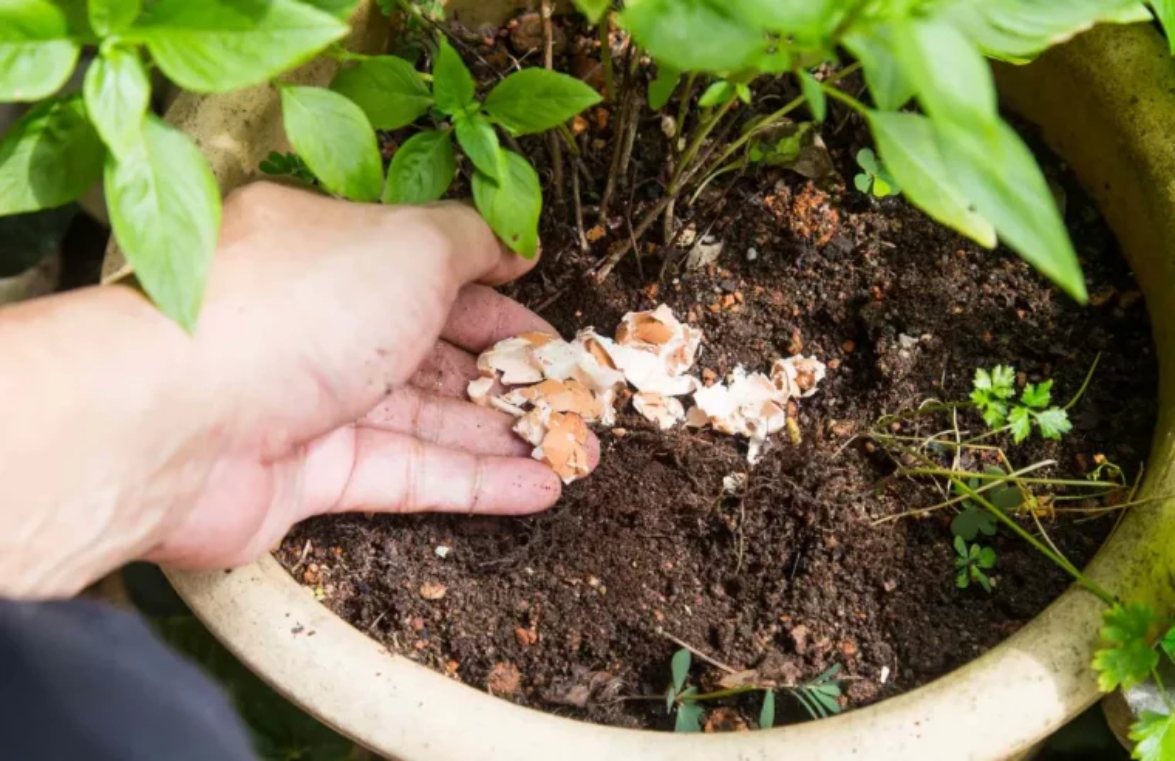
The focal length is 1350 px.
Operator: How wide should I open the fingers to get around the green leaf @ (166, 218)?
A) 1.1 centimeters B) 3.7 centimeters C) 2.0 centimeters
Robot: B) 3.7 centimeters
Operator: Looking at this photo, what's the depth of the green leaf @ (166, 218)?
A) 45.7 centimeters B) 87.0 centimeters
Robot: A) 45.7 centimeters
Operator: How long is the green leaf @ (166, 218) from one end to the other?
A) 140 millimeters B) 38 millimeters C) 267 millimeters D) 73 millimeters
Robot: D) 73 millimeters
